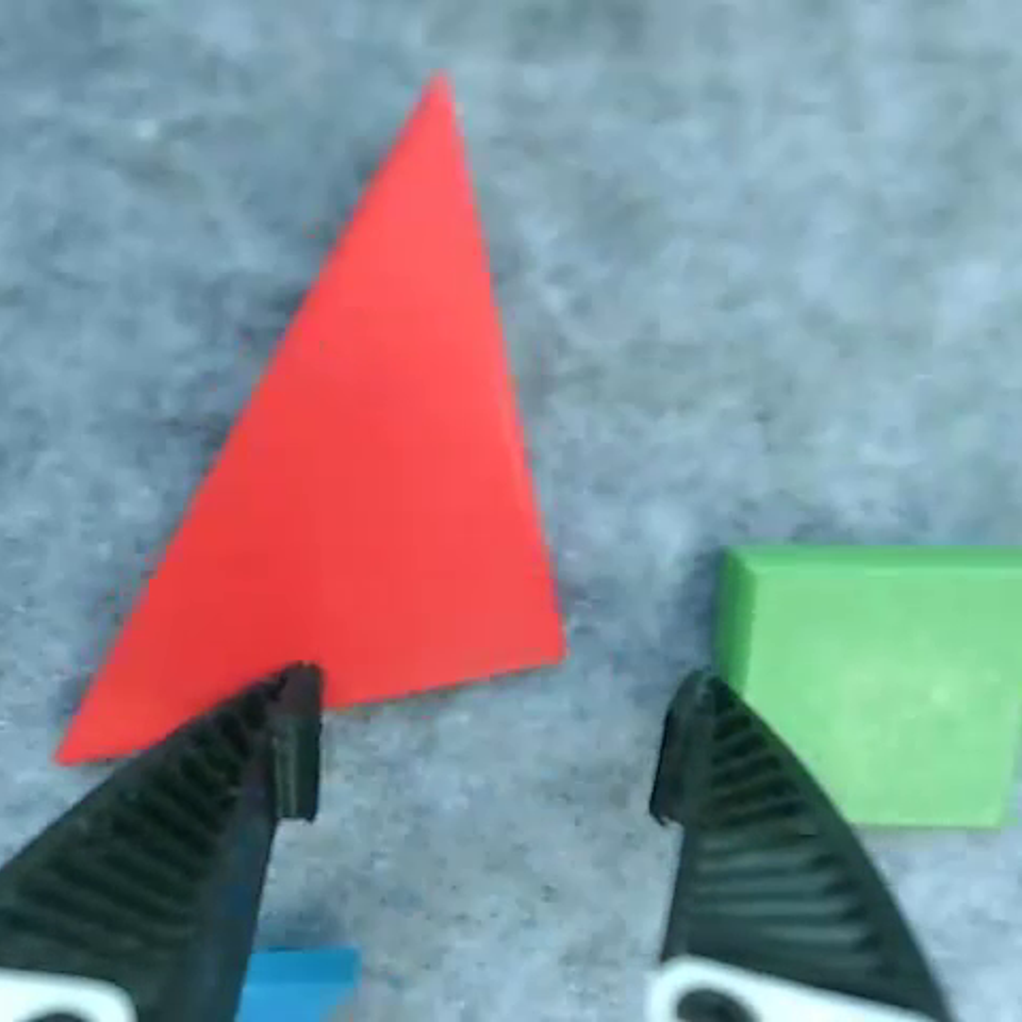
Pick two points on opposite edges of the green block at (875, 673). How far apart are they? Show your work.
Physical size ~ 3.4 cm
Edges: (874, 822), (877, 548)
Size in the image = sqrt((877 - 874)**2 + (822 - 548)**2) = 274 px
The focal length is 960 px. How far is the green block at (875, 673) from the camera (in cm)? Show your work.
Distance from the camera = focal length * physical size / size in the image = 960 * 3.4 / 274 = 11.9 cm
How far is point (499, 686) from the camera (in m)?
0.124
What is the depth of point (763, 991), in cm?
7.2
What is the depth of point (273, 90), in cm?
10.3
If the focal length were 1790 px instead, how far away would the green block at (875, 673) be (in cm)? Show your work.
Distance from the camera = focal length * physical size / size in the image = 1790 * 3.4 / 274 = 22.2 cm
